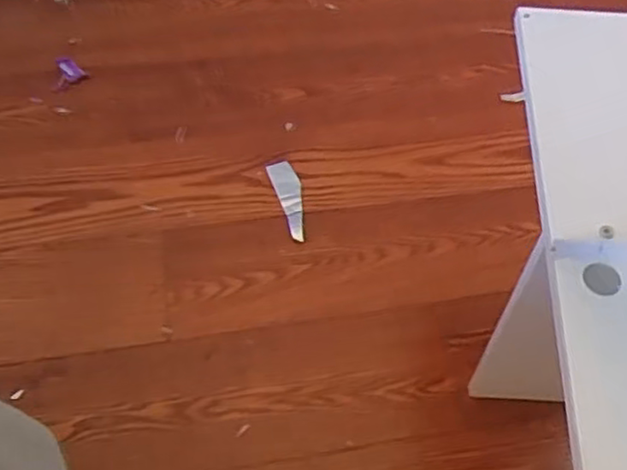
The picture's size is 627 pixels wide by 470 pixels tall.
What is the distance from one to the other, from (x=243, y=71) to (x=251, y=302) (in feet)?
1.191

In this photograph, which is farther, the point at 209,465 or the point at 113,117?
the point at 113,117

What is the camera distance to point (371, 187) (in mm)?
854

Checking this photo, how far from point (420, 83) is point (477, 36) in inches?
5.43

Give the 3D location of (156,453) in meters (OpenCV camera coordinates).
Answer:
(-0.154, 0.215, 0.672)

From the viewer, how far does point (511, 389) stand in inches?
27.67

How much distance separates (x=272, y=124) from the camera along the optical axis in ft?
2.982

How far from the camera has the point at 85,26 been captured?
0.990 metres

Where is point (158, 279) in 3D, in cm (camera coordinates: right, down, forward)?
(-17.6, 5.0, 77.9)

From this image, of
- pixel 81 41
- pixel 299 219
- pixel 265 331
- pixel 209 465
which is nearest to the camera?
pixel 209 465

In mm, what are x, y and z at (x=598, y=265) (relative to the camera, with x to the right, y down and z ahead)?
(190, 20, 439)

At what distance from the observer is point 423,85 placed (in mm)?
949

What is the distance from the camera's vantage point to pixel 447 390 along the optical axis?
0.710 meters

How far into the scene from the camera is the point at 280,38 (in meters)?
0.993

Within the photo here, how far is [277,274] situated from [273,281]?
0.010 meters

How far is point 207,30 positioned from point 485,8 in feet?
1.395

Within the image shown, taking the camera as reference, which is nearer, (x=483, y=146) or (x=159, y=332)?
(x=159, y=332)

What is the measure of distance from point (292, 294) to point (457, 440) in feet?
0.781

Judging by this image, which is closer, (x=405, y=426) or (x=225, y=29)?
(x=405, y=426)

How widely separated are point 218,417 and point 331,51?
0.557 metres

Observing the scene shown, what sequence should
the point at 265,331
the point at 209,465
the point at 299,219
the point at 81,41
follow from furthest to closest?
the point at 81,41 > the point at 299,219 > the point at 265,331 > the point at 209,465

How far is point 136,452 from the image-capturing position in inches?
26.46

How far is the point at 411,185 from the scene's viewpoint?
0.858 meters
